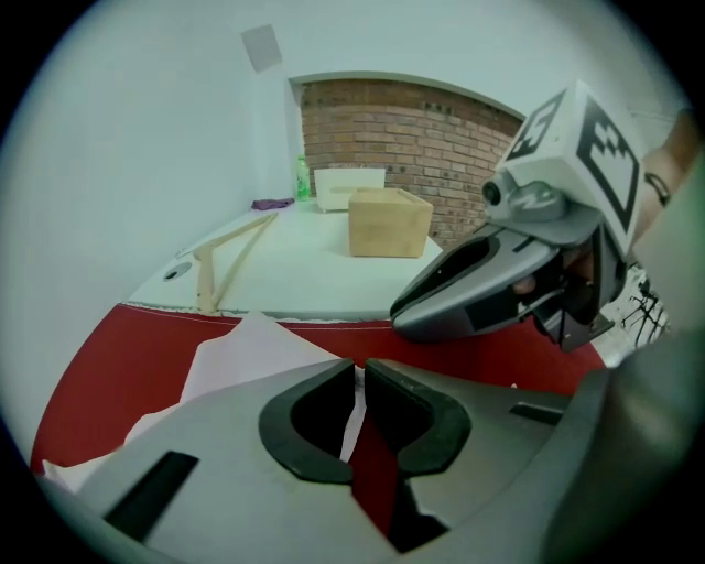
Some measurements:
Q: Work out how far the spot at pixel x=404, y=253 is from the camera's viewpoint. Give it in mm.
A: Around 245mm.
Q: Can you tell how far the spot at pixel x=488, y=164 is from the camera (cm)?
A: About 80.9cm from the camera.
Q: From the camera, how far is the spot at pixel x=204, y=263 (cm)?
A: I'd estimate 23.8cm.
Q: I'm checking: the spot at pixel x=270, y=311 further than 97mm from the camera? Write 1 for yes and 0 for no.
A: 1
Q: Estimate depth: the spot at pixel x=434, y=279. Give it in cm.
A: I'd estimate 12.3cm.
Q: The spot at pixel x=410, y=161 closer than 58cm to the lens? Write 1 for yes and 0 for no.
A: 0
